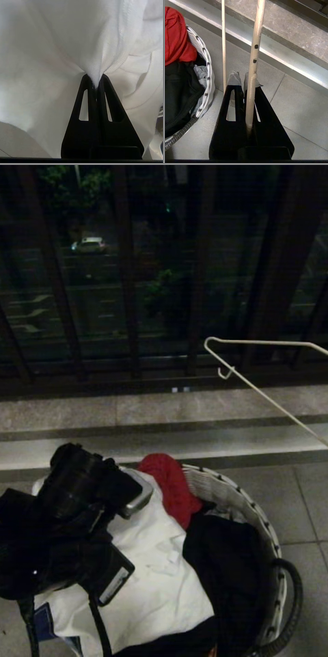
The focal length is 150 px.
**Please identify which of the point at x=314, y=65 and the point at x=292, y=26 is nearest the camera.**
The point at x=292, y=26.

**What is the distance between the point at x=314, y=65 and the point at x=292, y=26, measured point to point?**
About 7.0 inches.

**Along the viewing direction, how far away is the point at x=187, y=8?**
About 25.4 inches.

